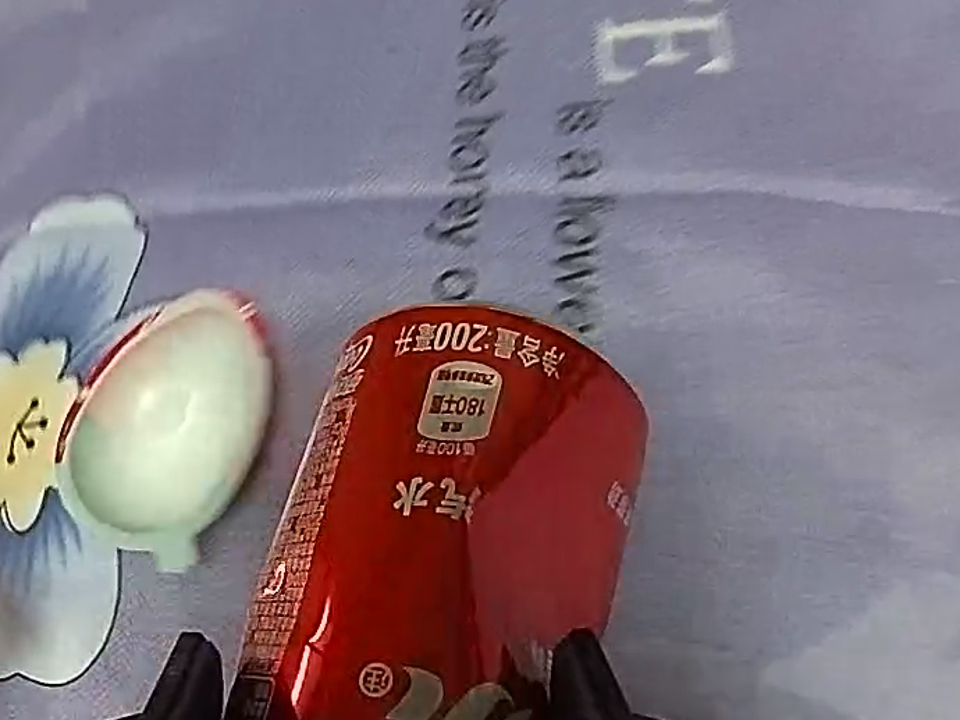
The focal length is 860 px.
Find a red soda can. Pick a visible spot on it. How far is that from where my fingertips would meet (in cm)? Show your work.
Where the fingertips would meet: pixel (394, 677), depth ~ 12.9 cm
Red soda can: pixel (451, 603), depth ~ 11.2 cm
Ahead = object depth - fingertip depth = 11.2 - 12.9 = -1.7 cm
Right of the fingertips ~ 0.7 cm
Down from the fingertips ~ -1.5 cm
Total distance = sqrt(ahead**2 + right**2 + down**2) = sqrt((-1.7)**2 + 0.7**2 + (-1.5)**2) = 2.4 cm
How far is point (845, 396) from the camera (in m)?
0.177
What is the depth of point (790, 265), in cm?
19.1
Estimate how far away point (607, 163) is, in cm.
21.7
